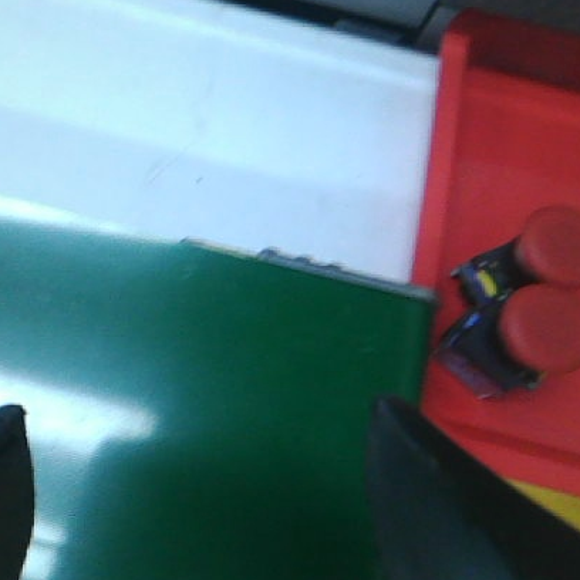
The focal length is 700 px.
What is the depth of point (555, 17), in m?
0.353
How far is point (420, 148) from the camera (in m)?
0.393
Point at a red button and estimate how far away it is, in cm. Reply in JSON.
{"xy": [546, 330], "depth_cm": 28.8}
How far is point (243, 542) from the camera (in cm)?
26.6
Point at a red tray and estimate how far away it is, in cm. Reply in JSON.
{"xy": [546, 120], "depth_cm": 40.2}
